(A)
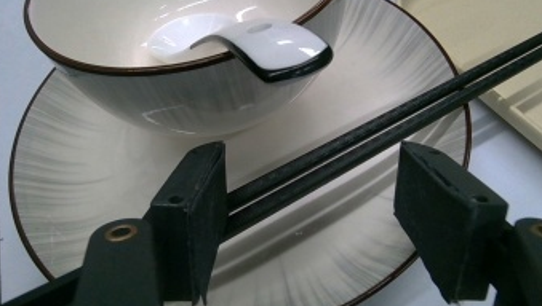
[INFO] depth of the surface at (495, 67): 13.6 cm
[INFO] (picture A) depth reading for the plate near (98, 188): 15.0 cm
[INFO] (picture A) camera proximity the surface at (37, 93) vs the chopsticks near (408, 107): The chopsticks near (408, 107)
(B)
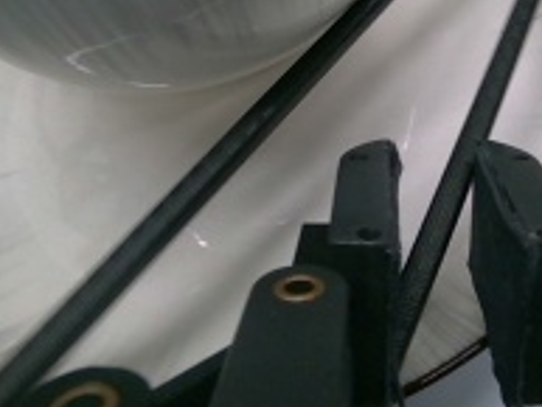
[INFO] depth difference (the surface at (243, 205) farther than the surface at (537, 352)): 7.6 cm
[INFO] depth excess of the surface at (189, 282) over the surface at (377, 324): 6.6 cm
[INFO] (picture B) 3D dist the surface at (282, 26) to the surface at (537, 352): 7.2 cm
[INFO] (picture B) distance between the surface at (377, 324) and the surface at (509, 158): 3.4 cm
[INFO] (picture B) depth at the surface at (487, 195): 8.1 cm
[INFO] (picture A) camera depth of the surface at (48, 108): 15.7 cm
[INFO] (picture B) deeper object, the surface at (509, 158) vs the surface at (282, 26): The surface at (282, 26)
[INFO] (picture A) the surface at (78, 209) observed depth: 13.9 cm
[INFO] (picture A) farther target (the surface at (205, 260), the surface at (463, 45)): The surface at (463, 45)
